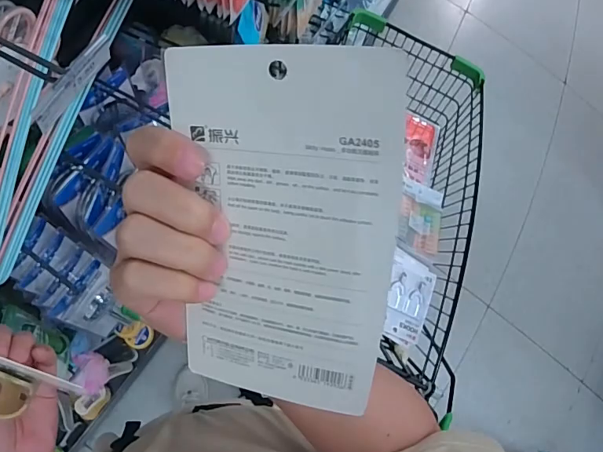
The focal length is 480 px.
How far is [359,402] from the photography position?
23.7 centimetres

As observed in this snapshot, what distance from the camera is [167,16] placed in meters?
1.058

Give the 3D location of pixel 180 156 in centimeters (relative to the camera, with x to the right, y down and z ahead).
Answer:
(-5.2, -3.0, 20.2)

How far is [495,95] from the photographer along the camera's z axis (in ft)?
6.626

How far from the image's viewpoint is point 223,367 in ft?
0.843

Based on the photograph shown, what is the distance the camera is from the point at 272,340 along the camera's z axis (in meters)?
0.239

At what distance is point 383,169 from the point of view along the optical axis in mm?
194

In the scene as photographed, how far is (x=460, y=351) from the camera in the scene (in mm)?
1713

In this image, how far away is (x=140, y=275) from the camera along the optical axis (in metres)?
0.207

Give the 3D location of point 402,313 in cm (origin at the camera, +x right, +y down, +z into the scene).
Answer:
(20.2, 16.6, 91.6)

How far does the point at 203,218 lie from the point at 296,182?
4.3cm

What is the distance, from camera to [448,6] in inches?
84.77

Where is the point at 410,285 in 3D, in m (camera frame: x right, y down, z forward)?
(0.219, 0.114, 0.929)
